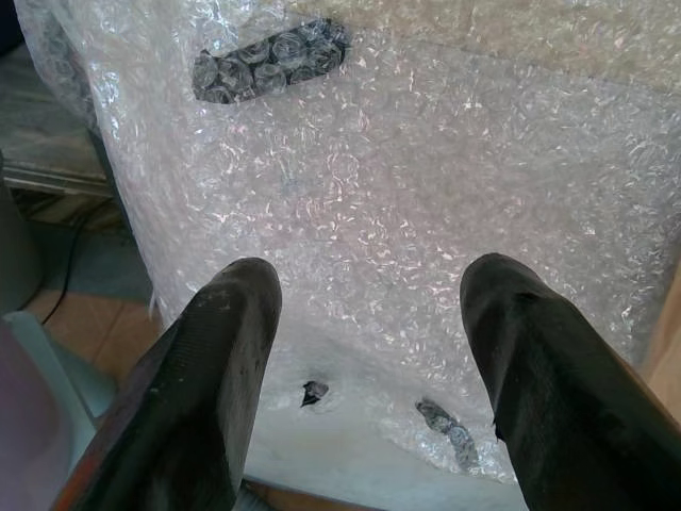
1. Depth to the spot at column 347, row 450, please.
18.1 in
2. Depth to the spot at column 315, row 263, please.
7.7 in
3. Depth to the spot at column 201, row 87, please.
6.0 in
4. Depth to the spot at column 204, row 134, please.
6.5 in
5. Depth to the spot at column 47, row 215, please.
40.5 in
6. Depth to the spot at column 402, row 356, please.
8.7 in
